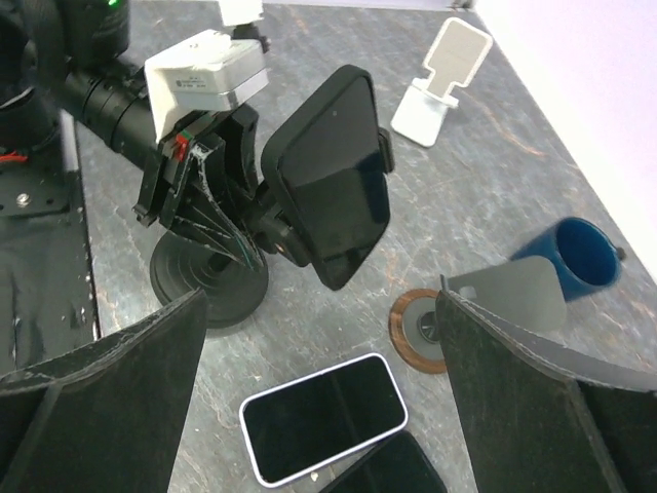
* **measured fingertip distance to the black phone at (324,164):** 8.2 centimeters
* **the black stand at (183,267) left or right of hand:** Left
* **the black stand at (183,267) forward distance from tips along the gripper's pointing direction:** 14.8 centimeters
